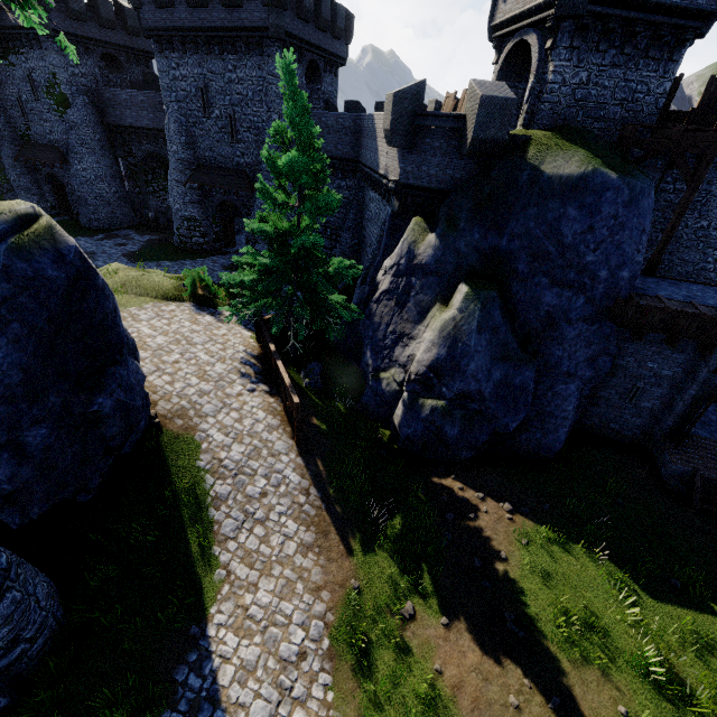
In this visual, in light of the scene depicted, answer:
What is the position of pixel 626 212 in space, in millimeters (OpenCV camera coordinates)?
(8905, -4852, 11898)

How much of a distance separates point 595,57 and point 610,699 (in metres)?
18.8

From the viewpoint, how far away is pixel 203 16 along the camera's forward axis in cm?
2227

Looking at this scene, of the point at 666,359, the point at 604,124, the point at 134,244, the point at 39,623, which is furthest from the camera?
the point at 134,244

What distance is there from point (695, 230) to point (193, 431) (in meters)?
22.5

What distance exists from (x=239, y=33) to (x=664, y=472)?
31.9 meters

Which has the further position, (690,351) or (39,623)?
(690,351)

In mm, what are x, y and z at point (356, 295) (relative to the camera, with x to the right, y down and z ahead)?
(-89, -3360, 19031)

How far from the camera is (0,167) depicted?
38562 millimetres

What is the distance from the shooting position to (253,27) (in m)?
21.6

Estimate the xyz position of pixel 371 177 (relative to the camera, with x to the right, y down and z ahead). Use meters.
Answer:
(0.77, -10.76, 21.31)

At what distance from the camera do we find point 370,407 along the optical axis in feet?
50.0

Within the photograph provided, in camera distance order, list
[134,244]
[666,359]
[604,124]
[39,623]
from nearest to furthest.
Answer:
[39,623] → [666,359] → [604,124] → [134,244]

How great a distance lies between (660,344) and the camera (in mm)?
12578

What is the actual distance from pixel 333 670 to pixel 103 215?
40031 mm

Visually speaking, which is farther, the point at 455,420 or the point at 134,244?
the point at 134,244

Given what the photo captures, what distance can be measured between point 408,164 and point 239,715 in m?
17.8

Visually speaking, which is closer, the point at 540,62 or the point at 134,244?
the point at 540,62

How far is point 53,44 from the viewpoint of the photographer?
27.7m

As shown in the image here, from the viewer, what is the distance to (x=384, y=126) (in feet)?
48.4

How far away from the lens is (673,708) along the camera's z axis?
7816mm

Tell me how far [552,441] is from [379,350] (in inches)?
297

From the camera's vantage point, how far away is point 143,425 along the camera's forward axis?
9.73m
